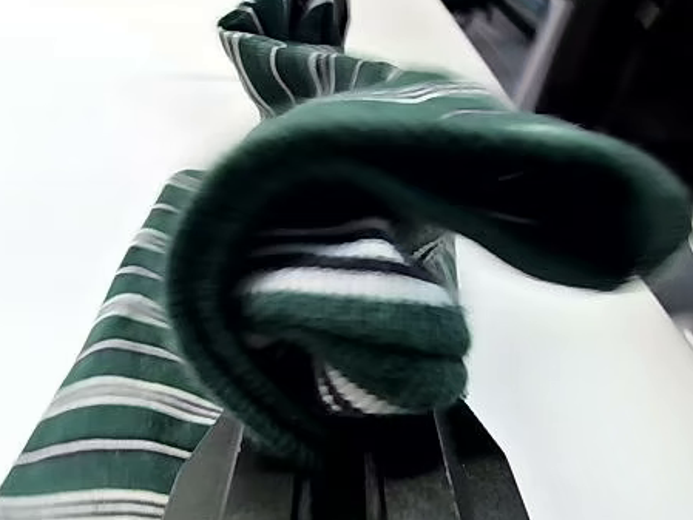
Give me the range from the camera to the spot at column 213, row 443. 6.3 centimeters.
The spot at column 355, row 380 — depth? 5.7 centimeters.
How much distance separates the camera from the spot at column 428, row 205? 5.9 centimeters.
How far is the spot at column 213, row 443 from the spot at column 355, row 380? 2.4 centimeters.
